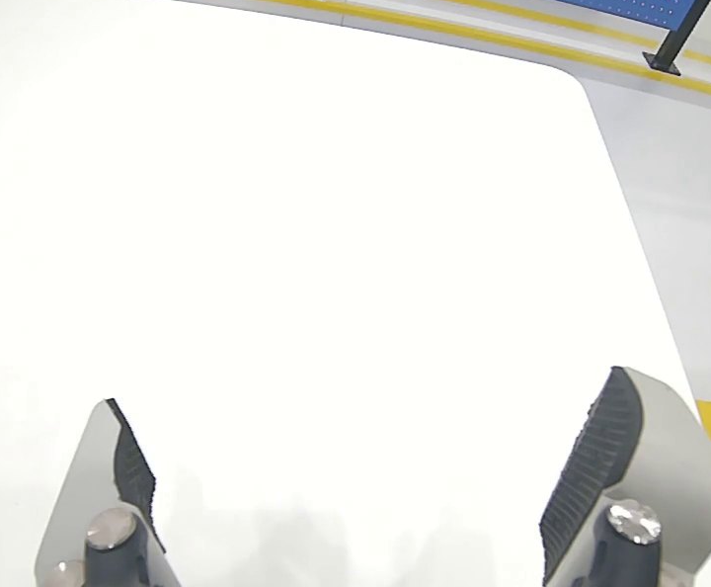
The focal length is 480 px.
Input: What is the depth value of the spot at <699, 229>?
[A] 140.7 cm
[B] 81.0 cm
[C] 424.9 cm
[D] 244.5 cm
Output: [A] 140.7 cm
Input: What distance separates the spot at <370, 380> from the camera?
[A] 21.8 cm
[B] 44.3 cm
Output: [A] 21.8 cm
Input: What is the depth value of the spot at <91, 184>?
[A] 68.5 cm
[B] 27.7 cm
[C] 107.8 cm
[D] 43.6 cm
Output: [B] 27.7 cm
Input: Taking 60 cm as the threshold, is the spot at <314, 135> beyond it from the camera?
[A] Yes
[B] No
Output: [B] No
